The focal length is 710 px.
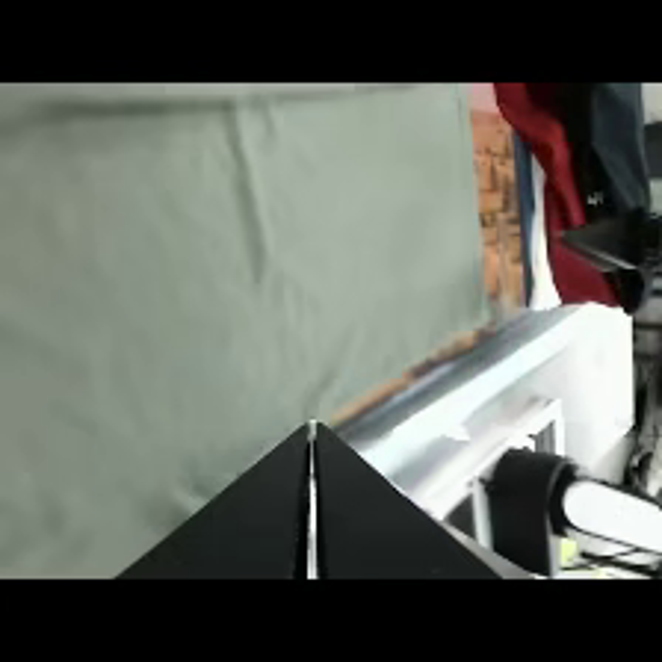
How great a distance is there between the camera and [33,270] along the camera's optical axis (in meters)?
0.402

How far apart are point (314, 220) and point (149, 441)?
22.6 cm

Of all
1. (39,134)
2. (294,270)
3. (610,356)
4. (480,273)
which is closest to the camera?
(39,134)

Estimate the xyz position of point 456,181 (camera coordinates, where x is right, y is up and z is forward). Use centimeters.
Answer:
(15.3, 16.7, 73.6)

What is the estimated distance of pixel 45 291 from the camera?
0.410 meters

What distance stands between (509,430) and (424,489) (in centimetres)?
18.4

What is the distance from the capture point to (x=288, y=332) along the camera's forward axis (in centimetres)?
57.3

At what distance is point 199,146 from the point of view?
48.2 centimetres

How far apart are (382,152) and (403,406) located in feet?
0.823

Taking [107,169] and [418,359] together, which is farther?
[418,359]

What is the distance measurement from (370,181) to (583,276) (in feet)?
1.176

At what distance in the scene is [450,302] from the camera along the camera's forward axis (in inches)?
29.92

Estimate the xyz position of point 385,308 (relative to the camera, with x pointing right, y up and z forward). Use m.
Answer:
(0.073, 0.032, 0.673)

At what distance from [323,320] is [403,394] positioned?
161 mm

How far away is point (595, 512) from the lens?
2.404 ft

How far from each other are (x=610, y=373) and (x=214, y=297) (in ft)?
2.729

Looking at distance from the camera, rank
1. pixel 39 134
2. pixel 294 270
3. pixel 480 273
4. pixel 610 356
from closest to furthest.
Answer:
pixel 39 134 → pixel 294 270 → pixel 480 273 → pixel 610 356

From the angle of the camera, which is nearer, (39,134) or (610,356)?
(39,134)

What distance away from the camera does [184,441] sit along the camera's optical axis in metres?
0.504

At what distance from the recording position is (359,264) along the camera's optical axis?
0.633 m

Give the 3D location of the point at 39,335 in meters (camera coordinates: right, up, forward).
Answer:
(-0.156, 0.004, 0.413)

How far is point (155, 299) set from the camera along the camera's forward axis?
1.552 feet

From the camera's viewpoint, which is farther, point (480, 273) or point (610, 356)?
point (610, 356)
